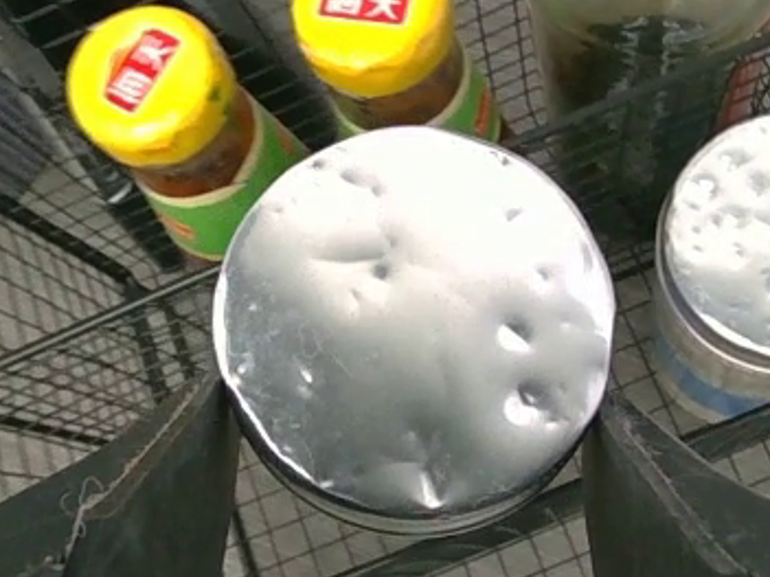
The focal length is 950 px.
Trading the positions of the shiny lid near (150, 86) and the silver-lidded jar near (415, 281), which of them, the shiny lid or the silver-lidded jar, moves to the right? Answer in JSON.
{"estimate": "the shiny lid"}

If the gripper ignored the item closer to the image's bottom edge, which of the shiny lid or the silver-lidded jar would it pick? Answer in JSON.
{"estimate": "the shiny lid"}

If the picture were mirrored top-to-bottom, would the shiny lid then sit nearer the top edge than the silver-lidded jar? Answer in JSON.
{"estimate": "no"}

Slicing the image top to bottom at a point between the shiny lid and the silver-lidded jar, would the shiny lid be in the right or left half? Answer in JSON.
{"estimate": "left"}

